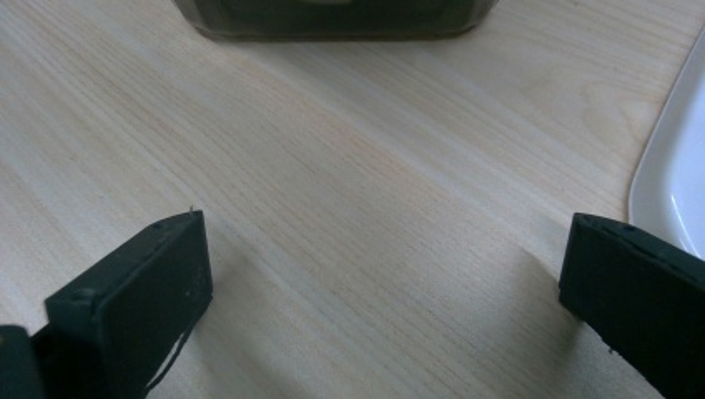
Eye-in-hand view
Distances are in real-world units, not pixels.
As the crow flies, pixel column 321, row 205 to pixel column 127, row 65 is 9.6 cm.
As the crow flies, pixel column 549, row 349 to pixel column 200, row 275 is 8.6 cm.
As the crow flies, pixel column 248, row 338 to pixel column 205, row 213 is 3.9 cm.
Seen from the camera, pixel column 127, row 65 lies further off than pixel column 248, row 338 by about 4.3 cm.
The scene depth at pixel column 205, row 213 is 10.8 cm.
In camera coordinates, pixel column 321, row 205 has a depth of 10.9 cm.
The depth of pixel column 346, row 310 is 9.5 cm.
